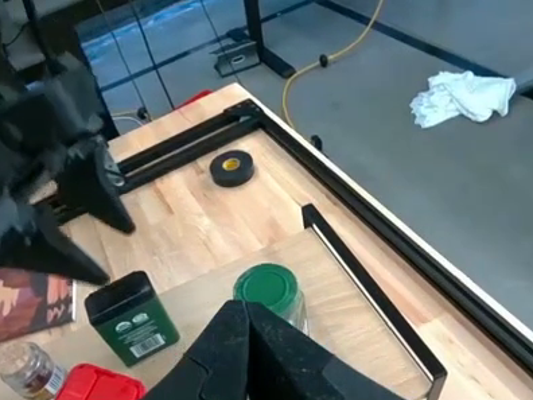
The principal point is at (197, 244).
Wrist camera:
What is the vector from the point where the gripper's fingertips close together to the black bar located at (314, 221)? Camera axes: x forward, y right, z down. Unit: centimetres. 34.3, 10.2, -4.2
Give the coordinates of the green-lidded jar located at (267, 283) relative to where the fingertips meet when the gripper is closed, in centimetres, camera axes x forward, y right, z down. 19.1, 3.2, 0.8
